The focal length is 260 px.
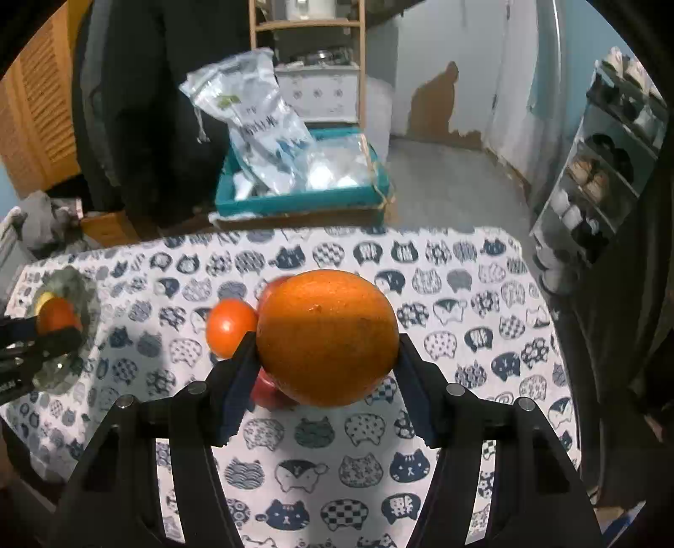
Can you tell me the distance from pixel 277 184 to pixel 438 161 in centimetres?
116.4

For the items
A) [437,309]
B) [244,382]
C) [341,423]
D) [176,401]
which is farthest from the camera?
[437,309]

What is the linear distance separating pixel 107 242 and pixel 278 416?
104.4 cm

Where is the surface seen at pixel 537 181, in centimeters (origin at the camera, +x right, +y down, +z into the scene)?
(109.2, -46.9, 95.1)

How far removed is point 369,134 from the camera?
0.99 metres

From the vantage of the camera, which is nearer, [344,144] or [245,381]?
[245,381]

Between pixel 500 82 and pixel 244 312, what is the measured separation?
186.3cm

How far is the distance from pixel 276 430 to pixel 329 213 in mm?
406

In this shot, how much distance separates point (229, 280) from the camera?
0.33 m

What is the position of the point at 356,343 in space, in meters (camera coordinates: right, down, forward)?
(0.011, 0.025, 0.089)

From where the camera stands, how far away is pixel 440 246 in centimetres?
34.5

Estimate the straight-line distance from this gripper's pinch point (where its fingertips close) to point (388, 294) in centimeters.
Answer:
20.5

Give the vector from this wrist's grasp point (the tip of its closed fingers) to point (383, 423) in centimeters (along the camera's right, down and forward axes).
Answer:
(5.8, 11.6, 9.9)

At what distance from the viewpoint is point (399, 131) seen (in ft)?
4.64

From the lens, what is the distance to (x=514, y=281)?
0.29 metres

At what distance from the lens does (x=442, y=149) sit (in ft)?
4.56

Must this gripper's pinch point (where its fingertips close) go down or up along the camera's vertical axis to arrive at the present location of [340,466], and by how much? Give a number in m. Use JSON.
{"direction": "down", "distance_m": 0.146}

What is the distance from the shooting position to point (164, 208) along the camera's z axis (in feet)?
2.36

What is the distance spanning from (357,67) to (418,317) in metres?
0.62

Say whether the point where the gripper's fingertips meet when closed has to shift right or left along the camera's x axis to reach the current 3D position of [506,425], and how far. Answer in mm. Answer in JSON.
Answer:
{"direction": "right", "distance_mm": 54}

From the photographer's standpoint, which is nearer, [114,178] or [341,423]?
[341,423]

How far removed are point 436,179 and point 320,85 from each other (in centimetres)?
84.0

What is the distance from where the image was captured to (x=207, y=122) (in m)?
0.49

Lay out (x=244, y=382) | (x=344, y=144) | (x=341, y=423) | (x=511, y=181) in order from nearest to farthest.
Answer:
(x=244, y=382)
(x=341, y=423)
(x=344, y=144)
(x=511, y=181)

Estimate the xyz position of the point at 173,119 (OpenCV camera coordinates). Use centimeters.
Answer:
(-37.5, -37.5, 47.6)

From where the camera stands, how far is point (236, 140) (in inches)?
18.39

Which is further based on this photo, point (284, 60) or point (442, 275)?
point (284, 60)
